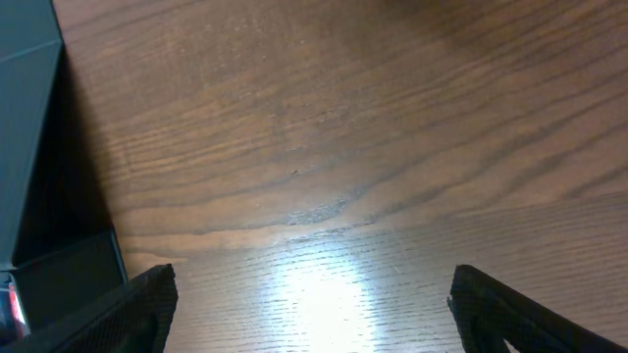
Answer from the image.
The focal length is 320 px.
What's the depth to the point at <429, 151>? Measure in centimeters. Somewhere near 21.6 centimeters.
What's the depth to the point at <392, 24>? Measure in centimeters. Somewhere near 20.8 centimeters.
What's the depth to the point at <81, 276>? Measure in centimeters. Somewhere near 24.9 centimeters.
What's the depth to the point at <340, 312>? Measure in centimeters. Somewhere near 24.9 centimeters.
What's the depth to the point at <518, 263>? Measure in centimeters. Somewhere near 21.4 centimeters.
What's the depth to the point at <359, 42>? Measure in centimeters. Somewhere near 21.4 centimeters.
Between the point at <359, 42> and the point at <392, 24>, how far is it? Measure in centimeters. approx 2.3 centimeters
Could you check if the point at <60, 113> is closer to the camera than 20 centimeters? no
